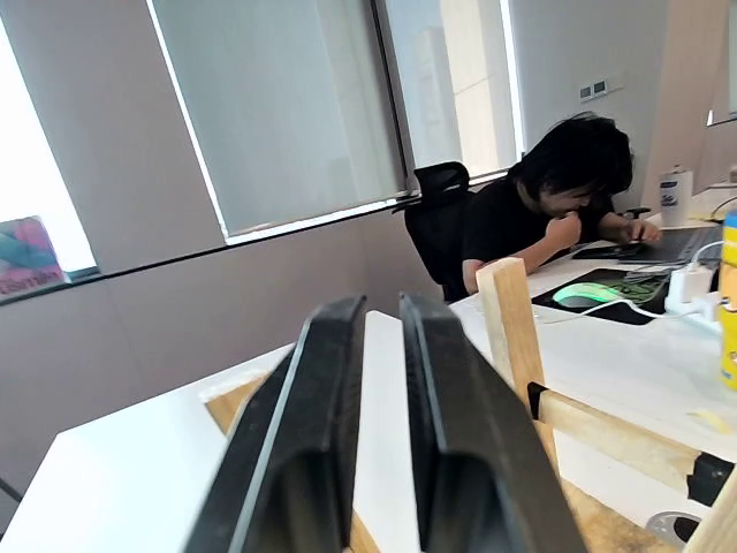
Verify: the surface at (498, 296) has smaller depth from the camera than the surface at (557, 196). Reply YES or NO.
YES
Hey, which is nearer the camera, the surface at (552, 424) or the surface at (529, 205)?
The surface at (552, 424)
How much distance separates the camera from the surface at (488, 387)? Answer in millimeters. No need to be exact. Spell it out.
Sixty-three millimetres
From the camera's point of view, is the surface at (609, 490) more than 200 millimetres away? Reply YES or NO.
YES
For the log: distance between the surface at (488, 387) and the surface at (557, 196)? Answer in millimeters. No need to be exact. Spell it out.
One thousand twenty-five millimetres
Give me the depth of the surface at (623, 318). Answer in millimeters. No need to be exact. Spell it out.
Five hundred sixty-eight millimetres
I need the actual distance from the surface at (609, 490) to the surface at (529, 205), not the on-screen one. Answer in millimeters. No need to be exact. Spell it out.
Eight hundred forty-five millimetres
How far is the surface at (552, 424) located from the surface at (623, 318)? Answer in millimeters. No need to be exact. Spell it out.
Four hundred sixty-seven millimetres
